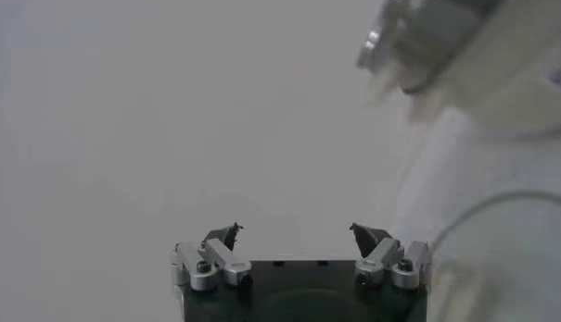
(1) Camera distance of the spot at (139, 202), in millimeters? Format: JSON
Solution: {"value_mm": 641}
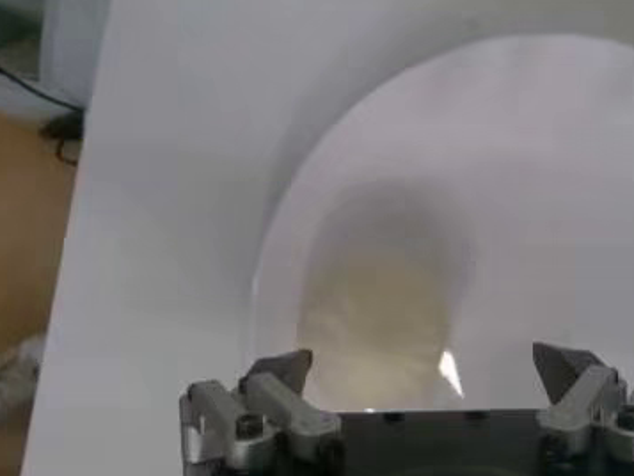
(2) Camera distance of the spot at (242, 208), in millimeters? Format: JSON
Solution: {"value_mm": 341}
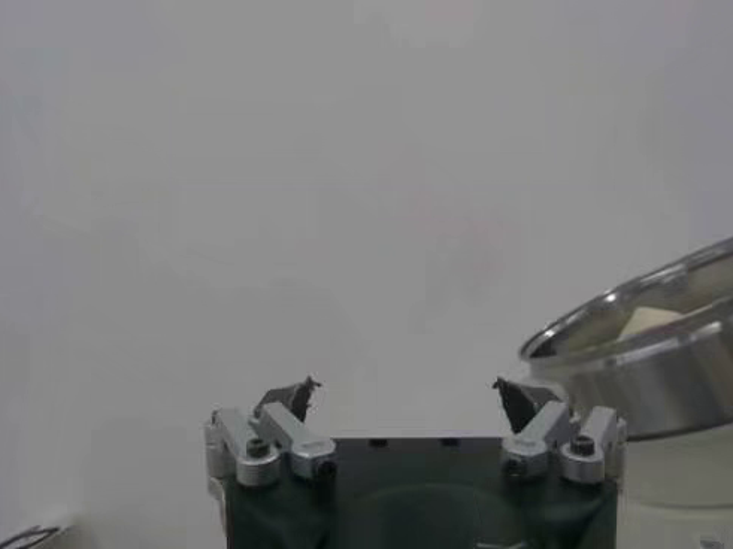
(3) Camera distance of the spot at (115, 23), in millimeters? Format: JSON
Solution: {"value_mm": 717}
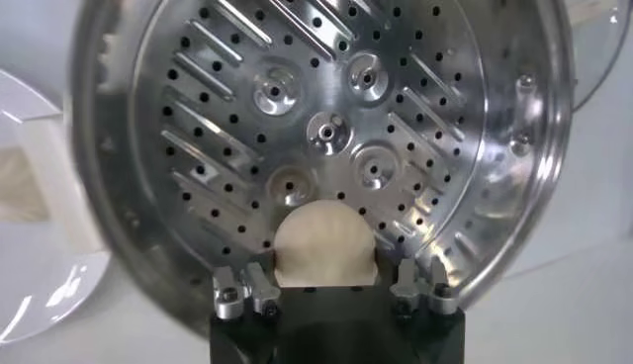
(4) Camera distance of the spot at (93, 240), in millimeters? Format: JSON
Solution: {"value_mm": 191}
